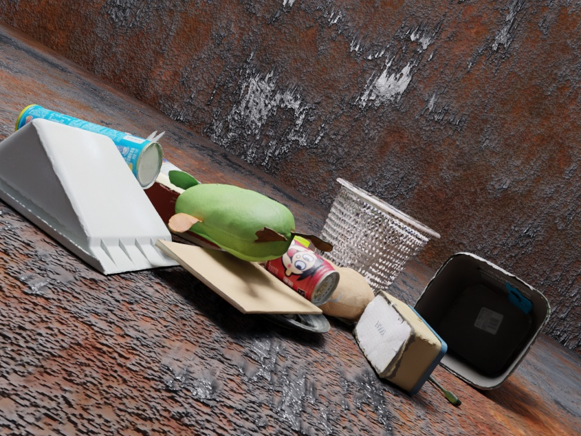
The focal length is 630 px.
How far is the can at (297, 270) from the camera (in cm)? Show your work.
Edge pixels: (267, 261), (324, 303)
True span across the line of sight ≈ 10.2 cm
Apparent span = √((324 − 267)² + (303 − 261)²) = 71 px
Depth = focal length × true span ÷ apparent span = 630 × 10.2 ÷ 71 = 90.5 cm
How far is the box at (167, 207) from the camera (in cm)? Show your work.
Edge pixels: (161, 173), (210, 248)
True span across the line of sight ≈ 14.0 cm
Apparent span = √((210 − 161)² + (248 − 173)²) = 90 px
Depth = focal length × true span ÷ apparent span = 630 × 14.0 ÷ 90 = 98.0 cm
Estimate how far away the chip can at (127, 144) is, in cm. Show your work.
Edge pixels: (28, 105), (161, 167)
True span across the line of sight ≈ 21.3 cm
Apparent span = √((161 − 28)² + (167 − 105)²) = 147 px
Depth = focal length × true span ÷ apparent span = 630 × 21.3 ÷ 147 = 91.3 cm
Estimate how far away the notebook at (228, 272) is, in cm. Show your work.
Edge pixels: (156, 244), (321, 313)
True span across the line of sight ≈ 22.7 cm
Apparent span = √((321 − 156)² + (313 − 244)²) = 179 px
Depth = focal length × true span ÷ apparent span = 630 × 22.7 ÷ 179 = 79.9 cm
